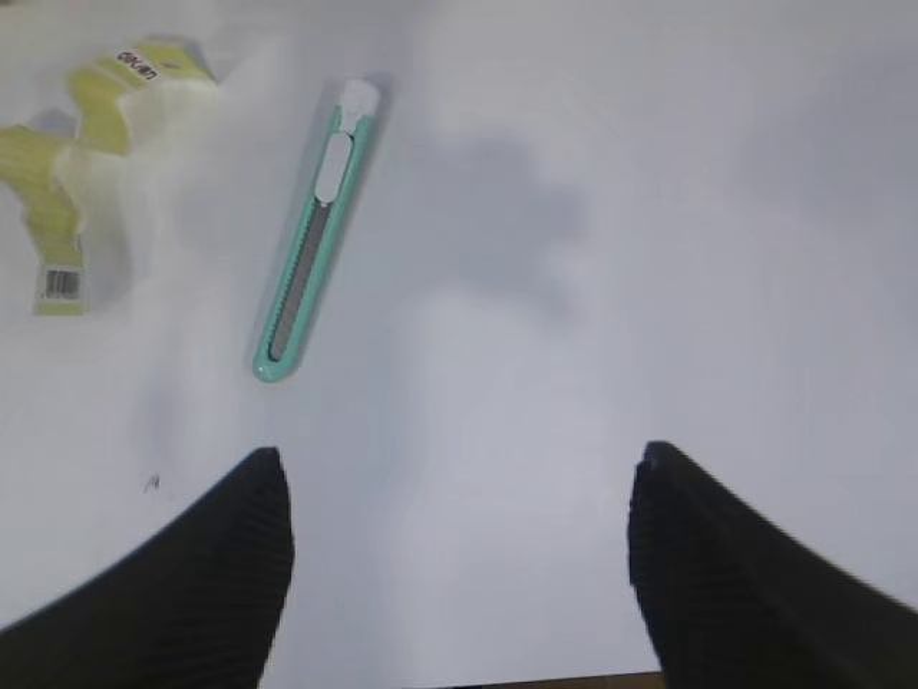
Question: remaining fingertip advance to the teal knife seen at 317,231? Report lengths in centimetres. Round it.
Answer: 17 centimetres

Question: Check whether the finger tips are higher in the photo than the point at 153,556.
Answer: yes

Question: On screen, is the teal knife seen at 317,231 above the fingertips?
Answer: yes

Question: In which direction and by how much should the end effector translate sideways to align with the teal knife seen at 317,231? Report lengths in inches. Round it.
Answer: 2 inches left

